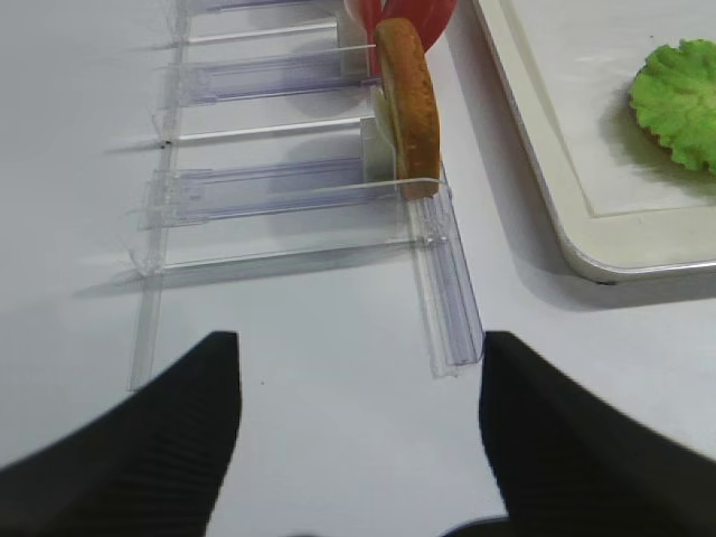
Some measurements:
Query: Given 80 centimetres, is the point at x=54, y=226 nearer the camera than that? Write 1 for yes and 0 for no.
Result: 1
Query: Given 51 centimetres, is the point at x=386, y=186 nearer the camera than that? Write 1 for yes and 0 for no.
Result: 1
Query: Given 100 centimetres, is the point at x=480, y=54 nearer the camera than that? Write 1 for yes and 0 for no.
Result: 1
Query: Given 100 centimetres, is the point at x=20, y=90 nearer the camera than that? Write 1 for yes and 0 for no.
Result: 1
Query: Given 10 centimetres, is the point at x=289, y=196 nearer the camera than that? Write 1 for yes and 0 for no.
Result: 0
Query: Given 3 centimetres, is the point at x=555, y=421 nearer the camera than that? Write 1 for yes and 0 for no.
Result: 0
